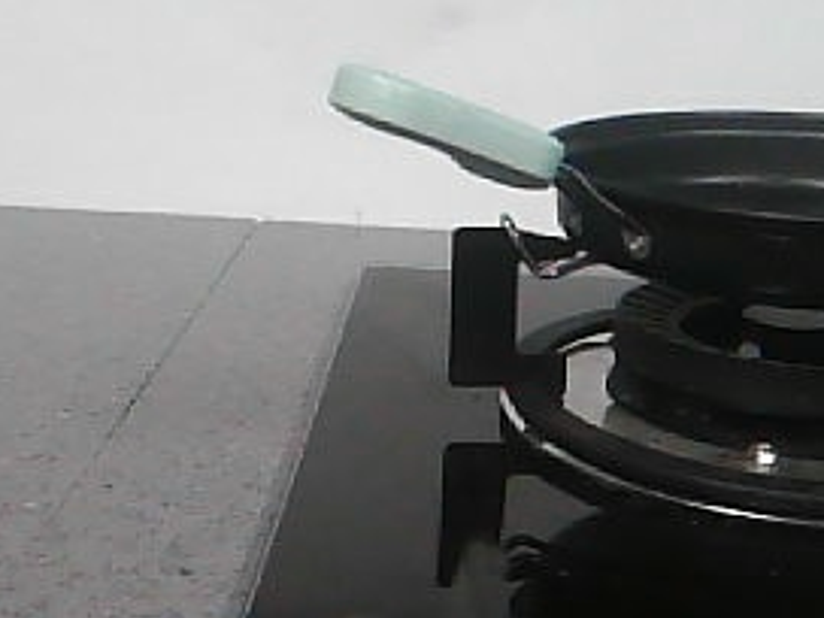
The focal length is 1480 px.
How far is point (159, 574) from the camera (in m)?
0.364
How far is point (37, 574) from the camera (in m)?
0.361
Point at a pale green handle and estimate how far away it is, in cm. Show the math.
Position in the image: (443, 119)
Edge pixels: (334, 82), (559, 172)
Span in the image = √((559 - 334)² + (172 - 82)²) = 242 px
Physical span ≈ 6.3 cm
Depth = focal length × physical span / span in the image = 1480 × 6.3 / 242 = 38.5 cm
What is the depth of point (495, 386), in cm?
45.8
